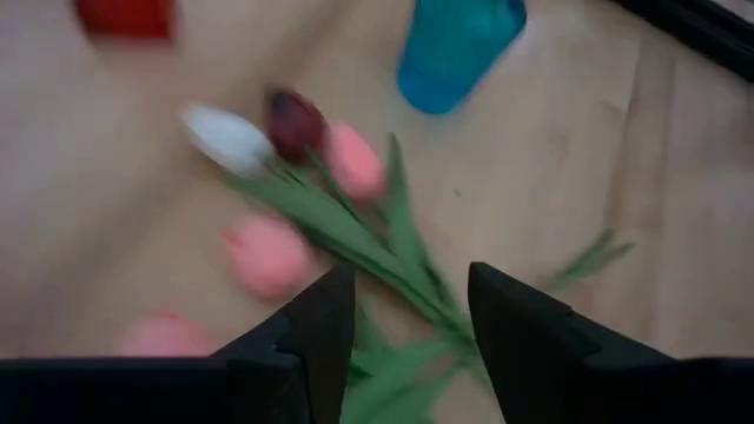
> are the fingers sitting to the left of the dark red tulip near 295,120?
No.
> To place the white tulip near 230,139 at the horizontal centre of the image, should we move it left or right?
Right.
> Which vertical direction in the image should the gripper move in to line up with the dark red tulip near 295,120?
Up.
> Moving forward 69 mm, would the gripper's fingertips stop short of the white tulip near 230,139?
Yes.
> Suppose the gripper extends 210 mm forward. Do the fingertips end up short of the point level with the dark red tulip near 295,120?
No.
